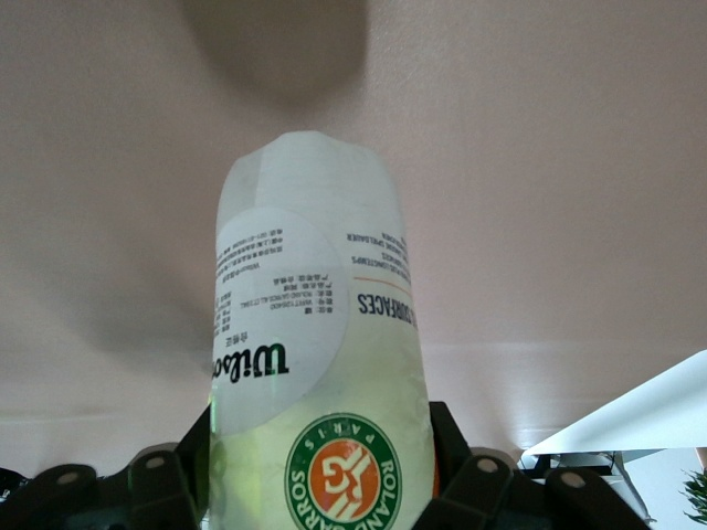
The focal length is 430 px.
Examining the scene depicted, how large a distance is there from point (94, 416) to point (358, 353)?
72.5cm

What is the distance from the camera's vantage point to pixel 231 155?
23.9cm

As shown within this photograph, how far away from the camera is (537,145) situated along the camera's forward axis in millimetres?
239

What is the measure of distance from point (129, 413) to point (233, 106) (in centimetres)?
61.4

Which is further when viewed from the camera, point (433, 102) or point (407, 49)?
point (433, 102)

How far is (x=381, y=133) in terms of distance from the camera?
0.752ft

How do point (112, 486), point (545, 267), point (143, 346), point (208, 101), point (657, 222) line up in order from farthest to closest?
point (143, 346) > point (545, 267) > point (657, 222) > point (208, 101) > point (112, 486)

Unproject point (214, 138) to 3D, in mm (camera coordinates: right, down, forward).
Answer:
(-76, -70, 229)

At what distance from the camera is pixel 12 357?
0.467m

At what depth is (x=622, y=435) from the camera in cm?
95.2

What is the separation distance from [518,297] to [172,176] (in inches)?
11.84

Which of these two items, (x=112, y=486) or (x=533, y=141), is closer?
(x=112, y=486)

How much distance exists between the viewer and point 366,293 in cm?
12.1

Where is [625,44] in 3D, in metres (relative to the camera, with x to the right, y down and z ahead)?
(0.121, -0.101, 0.191)

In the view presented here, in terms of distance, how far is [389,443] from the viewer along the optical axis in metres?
0.109

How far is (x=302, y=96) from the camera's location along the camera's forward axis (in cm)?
20.9

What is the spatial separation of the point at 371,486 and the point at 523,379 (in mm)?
538
